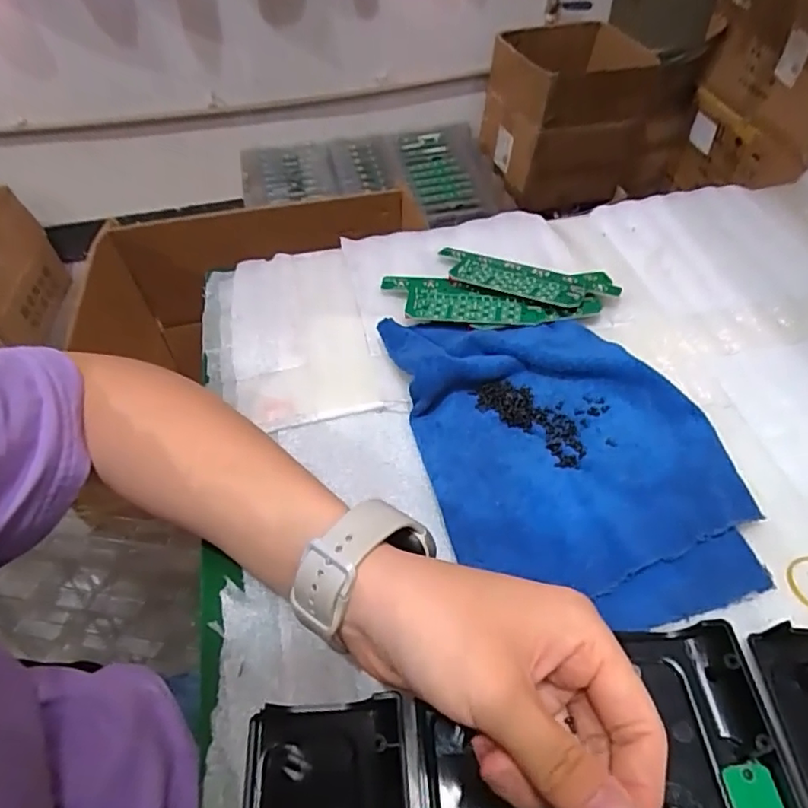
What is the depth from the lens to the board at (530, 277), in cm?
42.3
